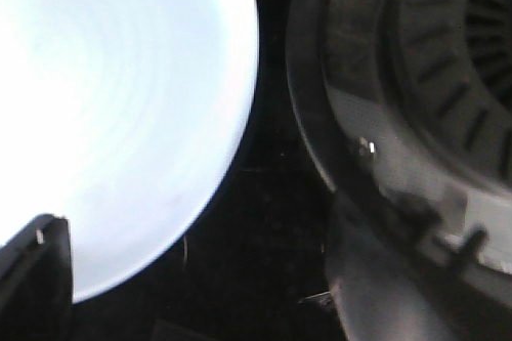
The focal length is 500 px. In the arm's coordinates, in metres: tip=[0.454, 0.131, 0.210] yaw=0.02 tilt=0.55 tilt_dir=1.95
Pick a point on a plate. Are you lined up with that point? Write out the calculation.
Plate: pixel (61, 28)
Where the gripper would land: (241, 223)
Offset right in the picture ≈ -0.069 m
Offset up in the picture ≈ 0.080 m
Picture right, in the arm's axes = (cos(yaw), sin(yaw)) = (cos(0.02), sin(0.02)) = (1.000, 0.020)
Picture up, in the arm's axes = (-sin(yaw), cos(yaw)) = (-0.020, 1.000)
Move = offset right × picture right + offset up × picture up = -0.069 × (1.000, 0.020) + 0.080 × (-0.020, 1.000) = (-0.071, 0.079) m
New position = tip + move = (0.454, 0.131) + (-0.071, 0.079) = (0.383, 0.210) m
Distance to move = √((-0.071)² + 0.079²) = 0.106 m
Lined up (within 0.02 m)? 0.106 ≥ 0.02, so no
